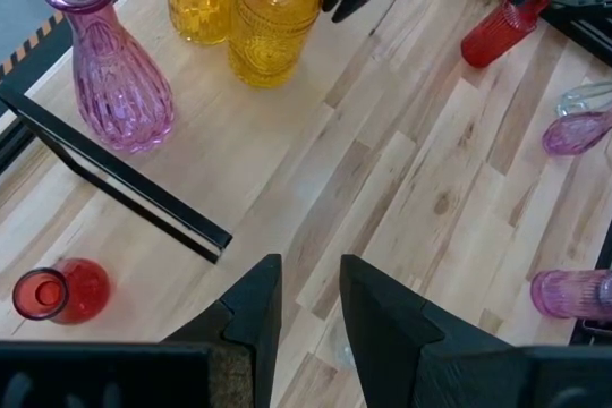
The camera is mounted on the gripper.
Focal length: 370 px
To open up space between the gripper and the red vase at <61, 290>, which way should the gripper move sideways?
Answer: Right.
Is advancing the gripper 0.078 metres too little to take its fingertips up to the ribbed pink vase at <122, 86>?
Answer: Yes.
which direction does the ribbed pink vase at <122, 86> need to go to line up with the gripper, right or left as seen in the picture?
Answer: Right.
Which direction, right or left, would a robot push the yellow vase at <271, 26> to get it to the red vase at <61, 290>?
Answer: Left.
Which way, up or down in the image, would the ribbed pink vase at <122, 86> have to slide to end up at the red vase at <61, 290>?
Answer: Down.
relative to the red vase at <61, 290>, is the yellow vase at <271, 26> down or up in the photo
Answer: Up.
